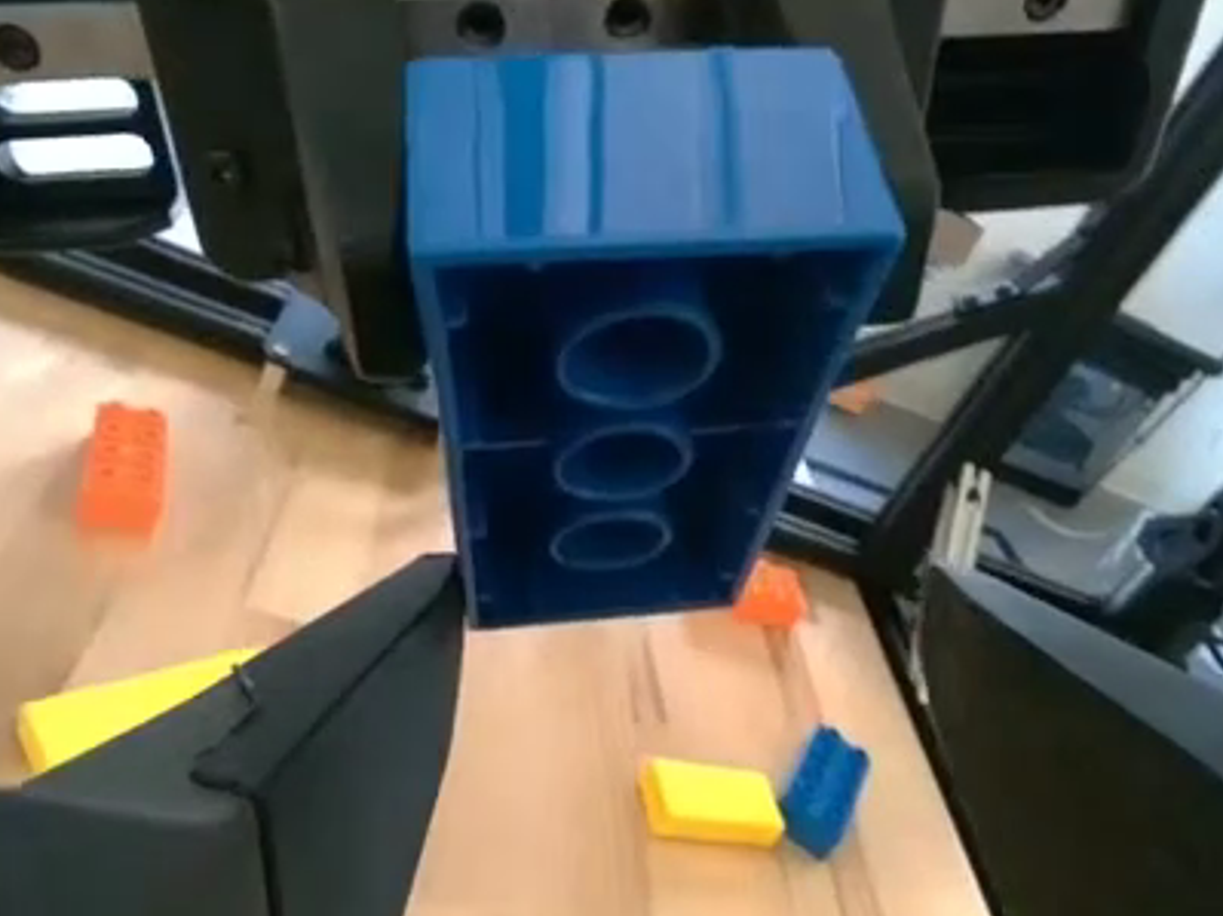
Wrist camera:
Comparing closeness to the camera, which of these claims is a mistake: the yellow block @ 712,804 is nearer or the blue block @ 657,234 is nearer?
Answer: the yellow block is nearer
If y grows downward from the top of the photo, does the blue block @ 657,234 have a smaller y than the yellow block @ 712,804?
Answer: yes
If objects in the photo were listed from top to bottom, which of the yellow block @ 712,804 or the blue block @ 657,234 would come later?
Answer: the yellow block
